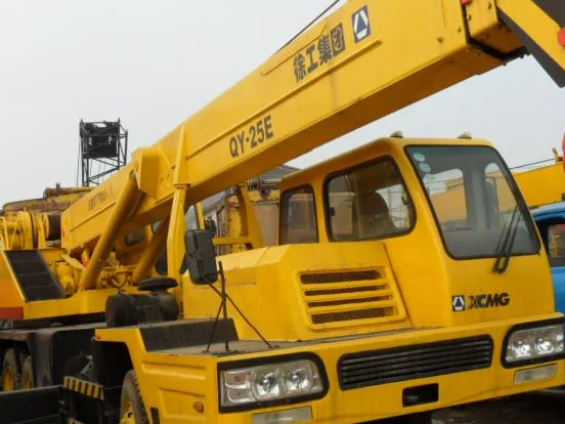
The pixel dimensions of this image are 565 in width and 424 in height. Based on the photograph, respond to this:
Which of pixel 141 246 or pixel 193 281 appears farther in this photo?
pixel 141 246

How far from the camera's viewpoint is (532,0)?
11.6ft

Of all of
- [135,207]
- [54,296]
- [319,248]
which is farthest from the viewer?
[54,296]

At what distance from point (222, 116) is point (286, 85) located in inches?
32.1

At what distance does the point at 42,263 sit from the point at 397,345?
5.70 metres

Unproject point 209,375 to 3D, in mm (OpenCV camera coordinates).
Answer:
(-359, 802, 3834)

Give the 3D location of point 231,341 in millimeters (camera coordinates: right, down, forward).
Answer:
(-305, 781, 4706)

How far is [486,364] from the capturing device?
14.3 ft

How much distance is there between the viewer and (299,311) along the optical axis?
444cm

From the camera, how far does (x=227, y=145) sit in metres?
5.54

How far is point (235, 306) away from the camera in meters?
4.66

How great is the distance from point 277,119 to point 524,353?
2.09m

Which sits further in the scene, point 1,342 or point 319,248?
point 1,342

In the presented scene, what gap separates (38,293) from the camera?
8436 mm

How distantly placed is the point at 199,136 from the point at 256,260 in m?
1.51

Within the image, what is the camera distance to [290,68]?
16.3 feet

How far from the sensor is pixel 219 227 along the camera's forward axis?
709 centimetres

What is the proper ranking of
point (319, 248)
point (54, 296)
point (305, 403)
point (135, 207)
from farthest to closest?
point (54, 296) > point (135, 207) > point (319, 248) > point (305, 403)

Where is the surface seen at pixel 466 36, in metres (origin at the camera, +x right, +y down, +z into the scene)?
(0.90, -0.86, 3.80)

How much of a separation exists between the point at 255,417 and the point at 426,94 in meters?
1.98

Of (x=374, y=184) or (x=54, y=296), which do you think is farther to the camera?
(x=54, y=296)

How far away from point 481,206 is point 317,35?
148 centimetres

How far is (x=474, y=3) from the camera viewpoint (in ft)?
12.4
